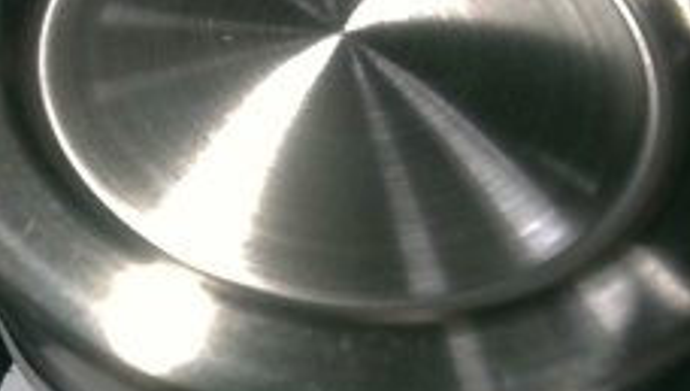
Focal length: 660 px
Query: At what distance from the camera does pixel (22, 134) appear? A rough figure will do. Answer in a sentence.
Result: I'd say 6 cm.
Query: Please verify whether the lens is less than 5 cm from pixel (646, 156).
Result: No.
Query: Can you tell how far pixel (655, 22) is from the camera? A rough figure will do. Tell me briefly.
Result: 8 cm, roughly.
